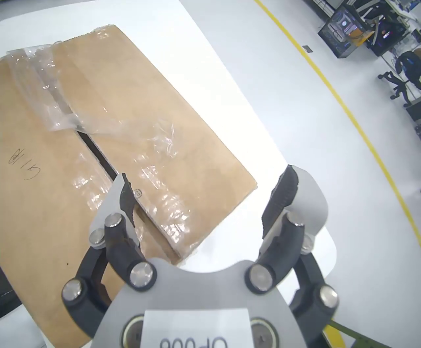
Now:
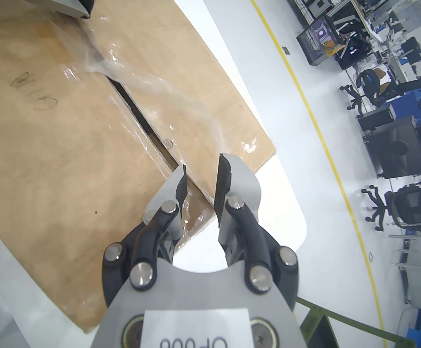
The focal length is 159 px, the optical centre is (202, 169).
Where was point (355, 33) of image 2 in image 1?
[383, 16]
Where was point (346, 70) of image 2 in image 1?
[382, 56]
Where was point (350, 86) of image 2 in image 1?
[390, 73]
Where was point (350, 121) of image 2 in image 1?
[396, 111]
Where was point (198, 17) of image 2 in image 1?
[198, 44]
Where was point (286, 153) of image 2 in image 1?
[321, 158]
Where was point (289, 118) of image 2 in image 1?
[320, 119]
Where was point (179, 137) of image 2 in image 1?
[146, 185]
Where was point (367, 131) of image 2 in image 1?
[419, 121]
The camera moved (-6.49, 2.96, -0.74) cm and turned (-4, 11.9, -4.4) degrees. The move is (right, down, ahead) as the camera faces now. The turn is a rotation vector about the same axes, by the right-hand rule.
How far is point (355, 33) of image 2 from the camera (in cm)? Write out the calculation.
In image 1: (383, 16)
Lens distortion: too large to triangulate
Estimated depth ≈ 227.6 cm
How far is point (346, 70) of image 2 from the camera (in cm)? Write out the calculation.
In image 1: (382, 56)
Lens distortion: too large to triangulate
Estimated depth ≈ 296.2 cm
